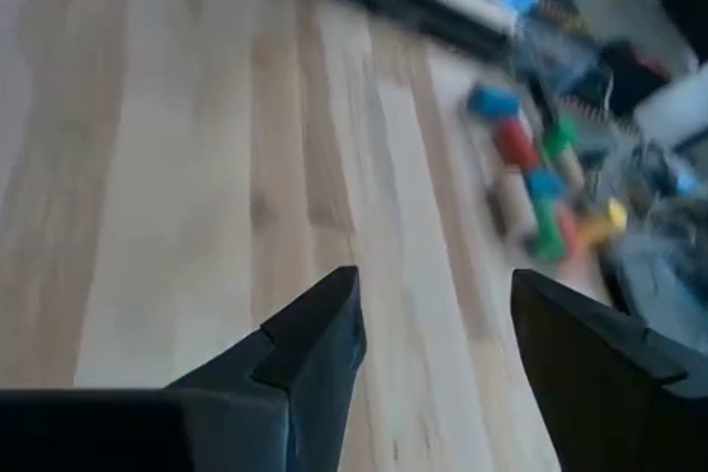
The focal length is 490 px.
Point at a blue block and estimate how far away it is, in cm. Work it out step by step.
Location: (492, 102)
Opposite edges: (468, 101), (518, 107)
Size in the image = √((518 − 468)² + (107 − 101)²) = 50 px
Physical size ≈ 6.1 cm
Depth = focal length × physical size / size in the image = 490 × 6.1 / 50 = 59.8 cm
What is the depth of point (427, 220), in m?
0.43
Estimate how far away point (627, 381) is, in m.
0.06
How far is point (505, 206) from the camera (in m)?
0.49
